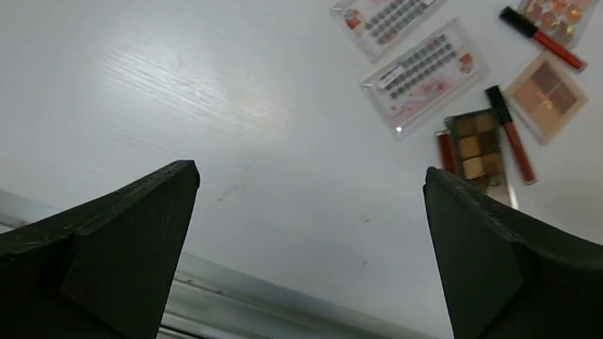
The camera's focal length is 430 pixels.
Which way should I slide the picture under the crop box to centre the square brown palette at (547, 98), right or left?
Left.

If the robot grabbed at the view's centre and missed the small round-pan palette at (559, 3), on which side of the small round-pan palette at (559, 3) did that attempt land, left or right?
Left.

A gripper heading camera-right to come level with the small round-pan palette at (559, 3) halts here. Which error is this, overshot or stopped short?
Stopped short.

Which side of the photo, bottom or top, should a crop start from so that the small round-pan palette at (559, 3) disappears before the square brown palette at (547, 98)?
Top.

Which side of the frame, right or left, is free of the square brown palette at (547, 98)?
Left.

